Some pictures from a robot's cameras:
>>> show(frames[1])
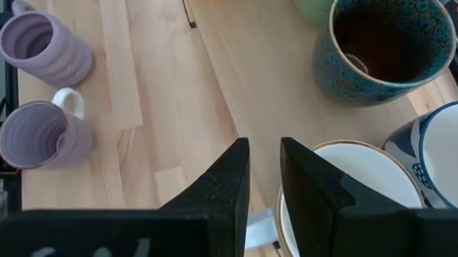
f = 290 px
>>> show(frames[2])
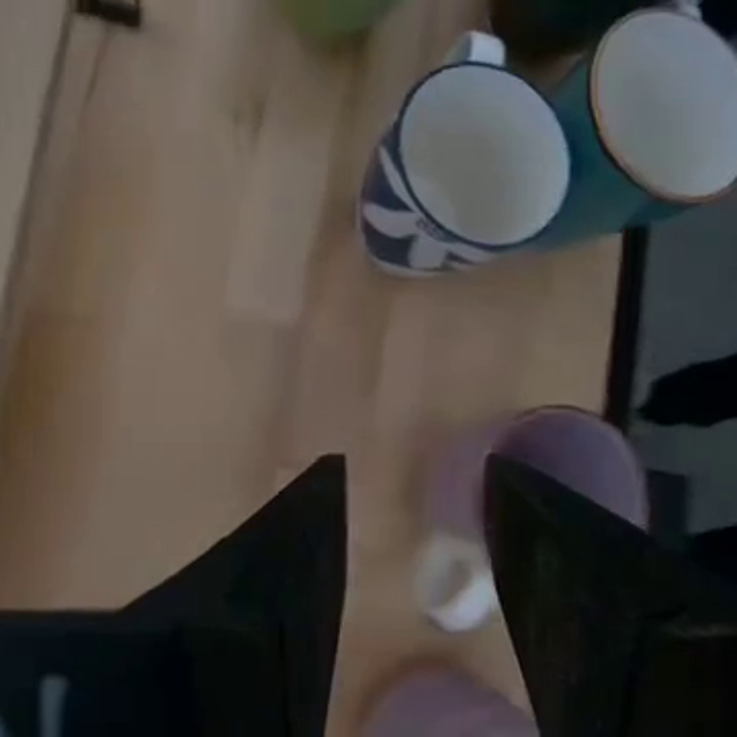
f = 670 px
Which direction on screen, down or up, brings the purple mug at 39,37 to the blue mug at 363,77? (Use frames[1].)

down

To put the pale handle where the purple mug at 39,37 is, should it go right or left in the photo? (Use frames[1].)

left

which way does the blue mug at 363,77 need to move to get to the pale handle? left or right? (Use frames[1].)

left

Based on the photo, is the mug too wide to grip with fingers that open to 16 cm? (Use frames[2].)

no

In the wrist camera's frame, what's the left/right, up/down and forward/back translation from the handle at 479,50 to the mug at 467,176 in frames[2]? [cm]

left by 0.9 cm / down by 6.4 cm / back by 1.8 cm

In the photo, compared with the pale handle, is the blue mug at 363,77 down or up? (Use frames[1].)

up

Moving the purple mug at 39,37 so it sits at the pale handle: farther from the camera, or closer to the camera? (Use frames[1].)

closer

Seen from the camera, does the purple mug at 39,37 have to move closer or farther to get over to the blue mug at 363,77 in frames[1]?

closer

